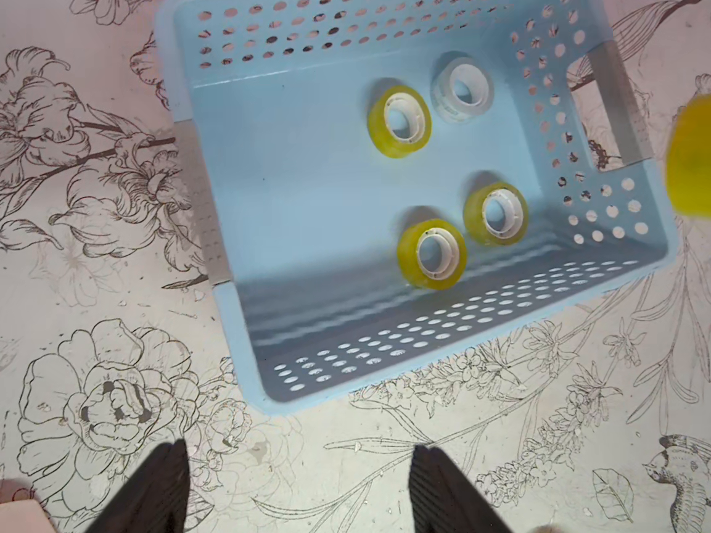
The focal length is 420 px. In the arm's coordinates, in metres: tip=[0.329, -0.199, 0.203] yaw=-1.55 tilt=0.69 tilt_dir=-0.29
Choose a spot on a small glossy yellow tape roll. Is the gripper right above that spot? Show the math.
Small glossy yellow tape roll: at (402, 97)
Going straight down, the gripper lands at: (247, 390)
Offset right in the picture ~ 0.119 m
Offset up in the picture ~ 0.184 m
Picture right, in the arm's axes = (cos(yaw), sin(yaw)) = (cos(-1.55), sin(-1.55)) = (0.021, -1.000)
Picture up, in the arm's axes = (-sin(yaw), cos(yaw)) = (1.000, 0.021)
Move = offset right * picture right + offset up * picture up = 0.119 * (0.021, -1.000) + 0.184 * (1.000, 0.021) = (0.186, -0.115) m
Target = tip + move = (0.329, -0.199) + (0.186, -0.115) = (0.515, -0.314) m
Length of the move = sqrt(0.186**2 + (-0.115)**2) = 0.219 m
Lined up (within 0.02 m)? 0.219 >= 0.02, so no
